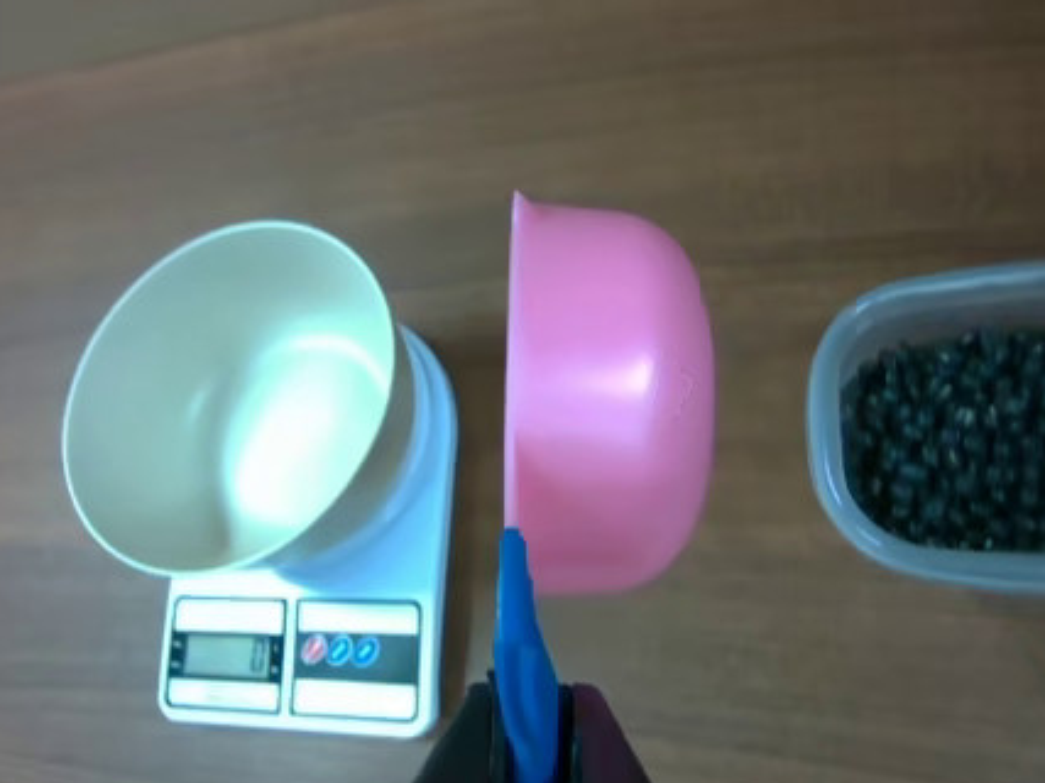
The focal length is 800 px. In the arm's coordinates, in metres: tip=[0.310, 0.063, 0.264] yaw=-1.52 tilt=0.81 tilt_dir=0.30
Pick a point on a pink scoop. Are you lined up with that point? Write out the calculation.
Pink scoop: pixel (610, 385)
Going straight down, the gripper lands at: (696, 721)
Offset right in the image ≈ 0.010 m (measured in the arm's xy plane; from this camera angle, the point appears left of the landing spot)
Offset up in the image ≈ 0.045 m
Image right, in the arm's axes = (cos(yaw), sin(yaw)) = (cos(-1.52), sin(-1.52)) = (0.051, -0.999)
Image up, in the arm's axes = (-sin(yaw), cos(yaw)) = (0.999, 0.051)
Move = offset right · image right + offset up · image up = 0.010 · (0.051, -0.999) + 0.045 · (0.999, 0.051) = (0.045, -0.008) m
Goal = tip + move = (0.310, 0.063) + (0.045, -0.008) = (0.355, 0.055) m
Distance to move = √(0.045² + (-0.008)²) = 0.046 m
Lined up (within 0.02 m)? 0.046 ≥ 0.02, so no
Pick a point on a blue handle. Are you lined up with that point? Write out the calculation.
Blue handle: pixel (524, 669)
Going straight down, the gripper lands at: (696, 721)
Offset right in the image ≈ 0.003 m
Offset up in the image ≈ 0.005 m
Image right, in the arm's axes = (cos(yaw), sin(yaw)) = (cos(-1.52), sin(-1.52)) = (0.051, -0.999)
Image up, in the arm's axes = (-sin(yaw), cos(yaw)) = (0.999, 0.051)
Move = offset right · image right + offset up · image up = 0.003 · (0.051, -0.999) + 0.005 · (0.999, 0.051) = (0.005, -0.003) m
Goal = tip + move = (0.310, 0.063) + (0.005, -0.003) = (0.315, 0.060) m
Distance to move = √(0.005² + (-0.003)²) = 0.006 m
Lined up (within 0.02 m)? 0.006 < 0.02, so yes
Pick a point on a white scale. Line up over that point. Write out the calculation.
White scale: pixel (302, 644)
Going straight down, the gripper lands at: (696, 721)
Offset right in the image ≈ -0.186 m
Offset up in the image ≈ 0.033 m
Image right, in the arm's axes = (cos(yaw), sin(yaw)) = (cos(-1.52), sin(-1.52)) = (0.051, -0.999)
Image up, in the arm's axes = (-sin(yaw), cos(yaw)) = (0.999, 0.051)
Move = offset right · image right + offset up · image up = -0.186 · (0.051, -0.999) + 0.033 · (0.999, 0.051) = (0.023, 0.187) m
Goal = tip + move = (0.310, 0.063) + (0.023, 0.187) = (0.333, 0.250) m
Distance to move = √(0.023² + 0.187²) = 0.188 m
Already lined up (within 0.02 m)? 0.188 ≥ 0.02, so no
